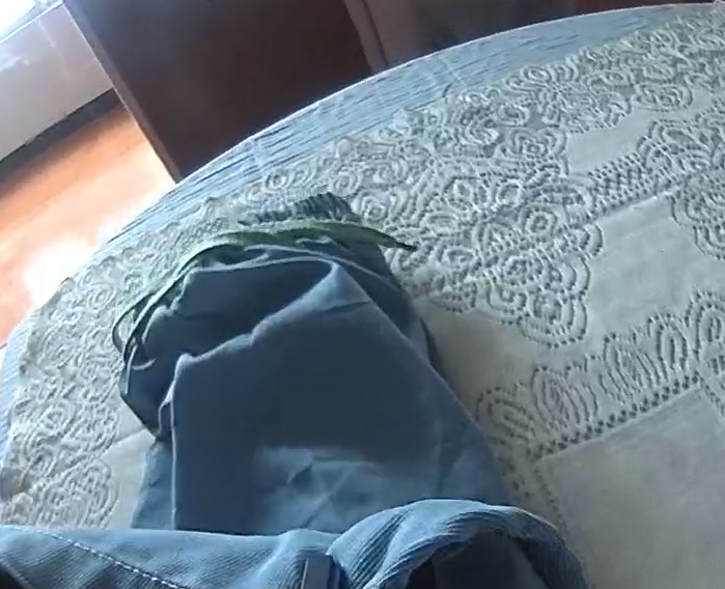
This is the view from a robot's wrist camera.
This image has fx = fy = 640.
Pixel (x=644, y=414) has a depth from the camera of 0.26 m.
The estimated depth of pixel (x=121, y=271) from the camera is 0.52 m.
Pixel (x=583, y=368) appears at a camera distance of 0.29 m.
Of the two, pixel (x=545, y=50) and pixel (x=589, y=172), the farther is pixel (x=545, y=50).
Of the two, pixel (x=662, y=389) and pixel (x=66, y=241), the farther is pixel (x=66, y=241).
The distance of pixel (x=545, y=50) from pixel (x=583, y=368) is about 0.38 m.
